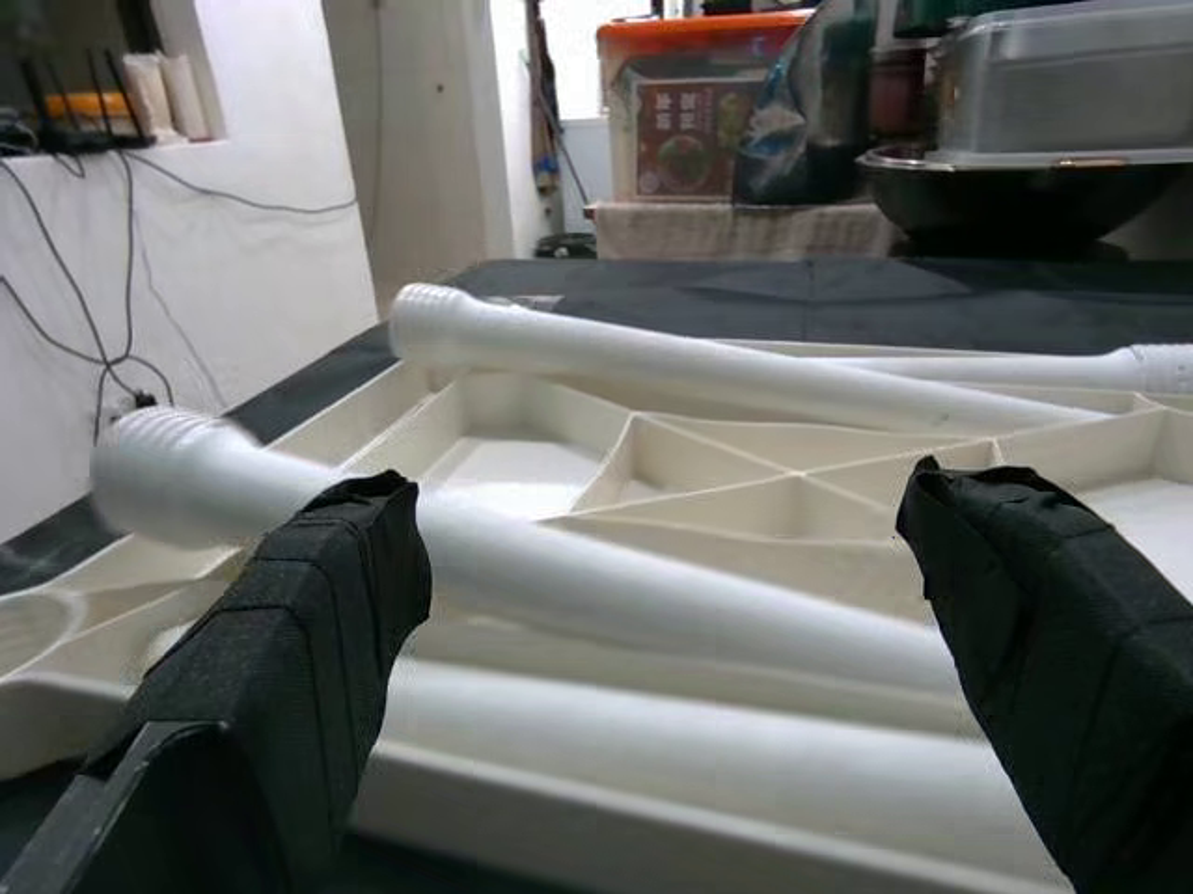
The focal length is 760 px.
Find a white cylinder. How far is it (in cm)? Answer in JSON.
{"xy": [440, 326], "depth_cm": 41.5}
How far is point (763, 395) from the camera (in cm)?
36.6
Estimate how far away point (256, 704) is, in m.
0.06
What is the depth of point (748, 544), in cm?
22.1
